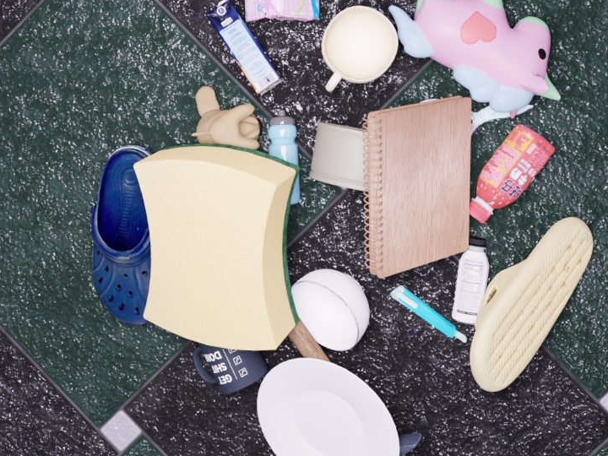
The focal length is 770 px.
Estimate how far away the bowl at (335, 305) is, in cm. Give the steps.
Edge pixels: (330, 268), (330, 349)
Actual size parallel to the image plane ≈ 11.0 cm
Size in the image = 349 − 268 = 81 px
Depth = focal length × actual size ÷ size in the image = 770 × 11.0 ÷ 81 = 104.6 cm
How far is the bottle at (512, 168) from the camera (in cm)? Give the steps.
Edge pixels: (538, 133), (473, 217)
Actual size parallel to the image plane ≈ 14.3 cm
Size in the image = √((538 − 473)² + (217 − 133)²) = 106 px
Depth = focal length × actual size ÷ size in the image = 770 × 14.3 ÷ 106 = 103.9 cm
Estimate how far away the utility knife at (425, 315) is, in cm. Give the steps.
Edge pixels: (393, 289), (467, 341)
Actual size parallel to the image plane ≈ 12.6 cm
Size in the image = √((467 − 393)² + (341 − 289)²) = 90 px
Depth = focal length × actual size ÷ size in the image = 770 × 12.6 ÷ 90 = 107.8 cm
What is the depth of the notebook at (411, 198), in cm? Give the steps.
Edge pixels: (416, 103), (413, 268)
Actual size parallel to the image plane ≈ 21.0 cm
Size in the image = √((416 − 413)² + (268 − 103)²) = 165 px
Depth = focal length × actual size ÷ size in the image = 770 × 21.0 ÷ 165 = 98.0 cm
